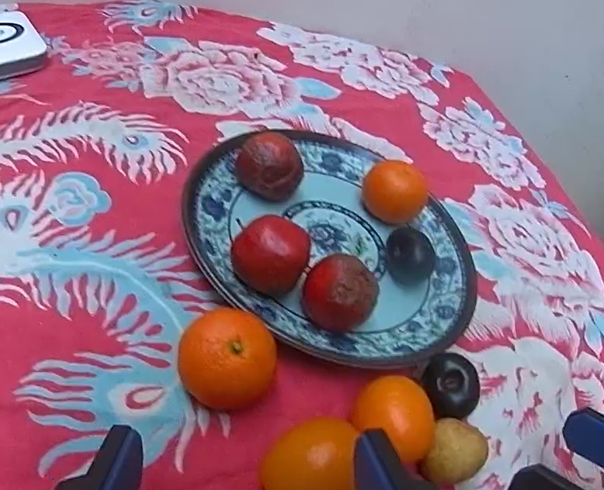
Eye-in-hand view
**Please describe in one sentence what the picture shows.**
A patterned plate holding several pieces of fruit rests on a red floral cloth, with more fruit lying beside it and dark gripper fingers visible along the lower edge.

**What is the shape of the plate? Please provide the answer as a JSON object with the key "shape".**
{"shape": "round"}

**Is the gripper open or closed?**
The gripper appears open.

**Please verify whether the lens is less than 10 cm from the blue-patterned plate @ 421,321.**
no

